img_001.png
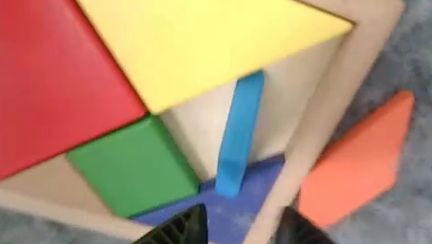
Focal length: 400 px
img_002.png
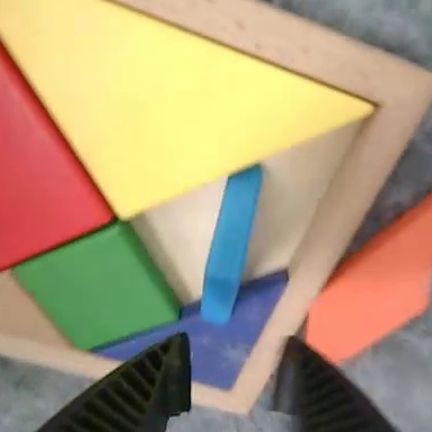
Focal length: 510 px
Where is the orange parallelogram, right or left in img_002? right
